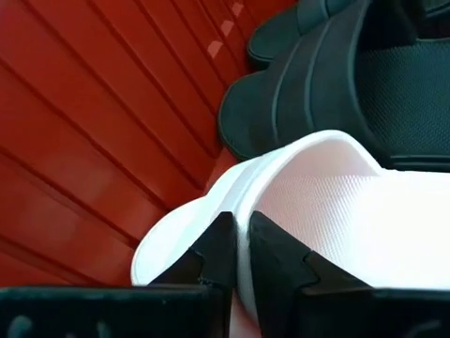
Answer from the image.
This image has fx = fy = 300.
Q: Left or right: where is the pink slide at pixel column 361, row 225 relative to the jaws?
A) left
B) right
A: B) right
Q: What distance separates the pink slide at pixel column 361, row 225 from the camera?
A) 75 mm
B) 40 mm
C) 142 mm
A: C) 142 mm
